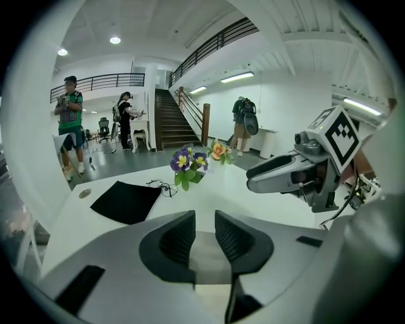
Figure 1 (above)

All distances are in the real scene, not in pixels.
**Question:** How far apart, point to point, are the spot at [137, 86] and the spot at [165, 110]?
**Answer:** Around 2.80 metres.

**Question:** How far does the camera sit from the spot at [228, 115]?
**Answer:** Around 3.30 metres.

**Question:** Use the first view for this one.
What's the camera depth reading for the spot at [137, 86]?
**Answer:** Around 3.61 metres.

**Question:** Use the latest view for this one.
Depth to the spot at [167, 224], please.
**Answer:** Around 0.07 metres.

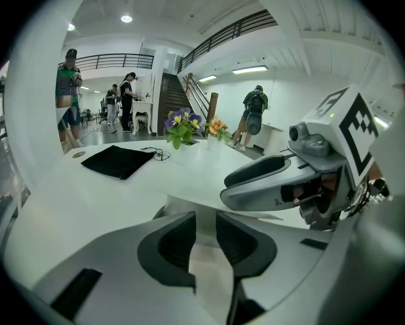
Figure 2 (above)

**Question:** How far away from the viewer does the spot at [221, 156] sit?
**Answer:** Around 0.42 metres.

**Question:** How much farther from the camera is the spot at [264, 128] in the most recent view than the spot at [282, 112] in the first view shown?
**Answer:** 0.57 metres.

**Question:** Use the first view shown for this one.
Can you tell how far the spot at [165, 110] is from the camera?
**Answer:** Around 3.34 metres.

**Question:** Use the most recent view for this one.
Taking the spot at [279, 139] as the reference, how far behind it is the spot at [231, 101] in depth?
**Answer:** Around 1.20 metres.

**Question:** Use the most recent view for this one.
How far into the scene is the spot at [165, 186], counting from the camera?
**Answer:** Around 0.21 metres.

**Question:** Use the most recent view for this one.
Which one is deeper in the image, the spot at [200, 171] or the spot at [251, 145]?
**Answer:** The spot at [251, 145].

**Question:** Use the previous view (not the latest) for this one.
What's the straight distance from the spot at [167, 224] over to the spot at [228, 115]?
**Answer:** Around 3.83 metres.

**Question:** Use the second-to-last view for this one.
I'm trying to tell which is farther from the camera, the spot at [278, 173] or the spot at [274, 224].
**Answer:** The spot at [278, 173].

